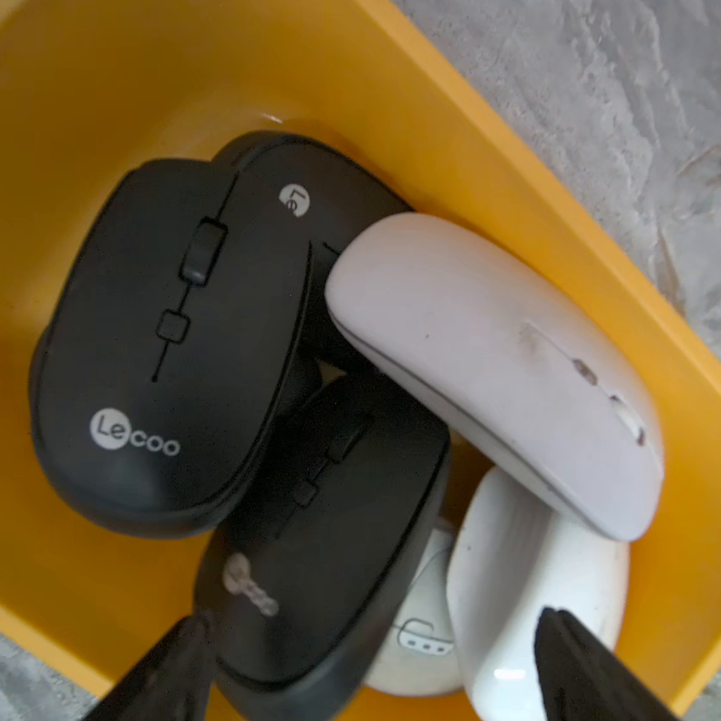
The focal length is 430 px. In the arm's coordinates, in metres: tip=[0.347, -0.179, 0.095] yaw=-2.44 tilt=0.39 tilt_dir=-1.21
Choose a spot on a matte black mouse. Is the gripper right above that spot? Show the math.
Matte black mouse: pixel (323, 555)
Spot straight below the gripper: (369, 600)
Offset right in the picture ≈ -0.011 m
Offset up in the picture ≈ 0.007 m
Picture right, in the arm's axes = (cos(yaw), sin(yaw)) = (cos(-2.44), sin(-2.44)) = (-0.764, -0.645)
Picture up, in the arm's axes = (-sin(yaw), cos(yaw)) = (0.645, -0.764)
Move = offset right × picture right + offset up × picture up = -0.011 × (-0.764, -0.645) + 0.007 × (0.645, -0.764) = (0.013, 0.002) m
Target = tip + move = (0.347, -0.179) + (0.013, 0.002) = (0.360, -0.177) m
Distance to move = √(0.013² + 0.002²) = 0.013 m
Lined up (within 0.02 m)? 0.013 < 0.02, so yes
